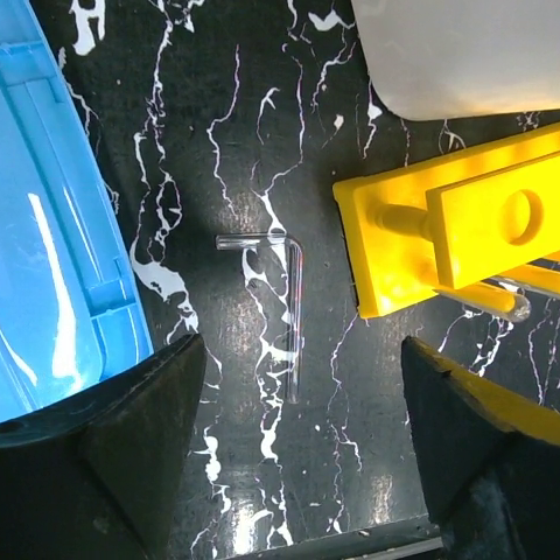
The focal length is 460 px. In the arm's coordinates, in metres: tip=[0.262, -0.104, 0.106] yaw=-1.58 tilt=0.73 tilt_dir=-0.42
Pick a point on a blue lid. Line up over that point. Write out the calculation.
Blue lid: at (39, 320)
Where the gripper would land: (240, 284)
Offset right in the image ≈ -0.094 m
Offset up in the image ≈ -0.009 m
Image right, in the arm's axes = (cos(yaw), sin(yaw)) = (cos(-1.58), sin(-1.58)) = (-0.009, -1.000)
Image up, in the arm's axes = (-sin(yaw), cos(yaw)) = (1.000, -0.009)
Move = offset right · image right + offset up · image up = -0.094 · (-0.009, -1.000) + (-0.009) · (1.000, -0.009) = (-0.008, 0.094) m
Goal = tip + move = (0.262, -0.104) + (-0.008, 0.094) = (0.254, -0.010) m
Distance to move = √((-0.008)² + 0.094²) = 0.094 m
Already lined up (within 0.02 m)? 0.094 ≥ 0.02, so no
